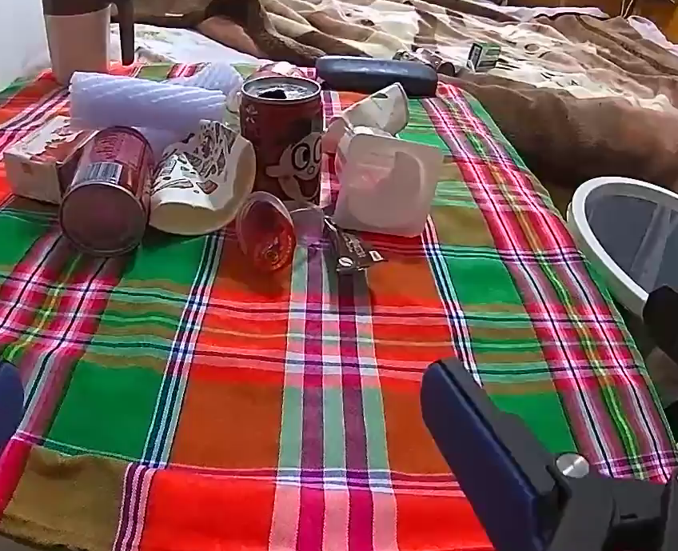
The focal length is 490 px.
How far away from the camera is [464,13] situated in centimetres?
156.7

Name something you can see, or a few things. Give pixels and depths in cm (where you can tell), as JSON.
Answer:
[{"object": "plaid-covered table", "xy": [199, 380], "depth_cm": 20.1}, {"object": "clear ribbed bottle", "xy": [151, 104]}, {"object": "crushed paper cup", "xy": [203, 180], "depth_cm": 30.4}, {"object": "small red wrapper", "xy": [267, 232], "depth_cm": 26.5}, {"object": "white plastic tub", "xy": [387, 180], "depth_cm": 29.0}, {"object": "upright red can", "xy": [283, 140], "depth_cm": 26.5}]

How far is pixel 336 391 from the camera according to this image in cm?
20.8

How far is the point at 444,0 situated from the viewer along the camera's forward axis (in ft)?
5.538

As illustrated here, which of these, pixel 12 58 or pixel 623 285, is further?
pixel 12 58

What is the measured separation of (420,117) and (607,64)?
1.156 meters

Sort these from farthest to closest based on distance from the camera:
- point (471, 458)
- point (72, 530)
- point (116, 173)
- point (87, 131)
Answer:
point (87, 131)
point (116, 173)
point (72, 530)
point (471, 458)

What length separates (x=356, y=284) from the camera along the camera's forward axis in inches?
10.53

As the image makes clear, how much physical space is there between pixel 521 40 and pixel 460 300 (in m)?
1.384

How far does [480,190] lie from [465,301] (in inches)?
5.19

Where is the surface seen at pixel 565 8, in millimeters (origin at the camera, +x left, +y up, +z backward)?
(-1078, 1106, -1786)

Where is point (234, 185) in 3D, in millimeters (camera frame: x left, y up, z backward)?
(60, 52, -277)

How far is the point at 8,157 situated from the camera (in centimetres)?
26.8

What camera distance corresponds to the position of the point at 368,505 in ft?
0.521

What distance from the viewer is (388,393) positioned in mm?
210

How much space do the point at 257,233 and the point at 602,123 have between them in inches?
29.12

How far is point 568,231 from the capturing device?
332 mm
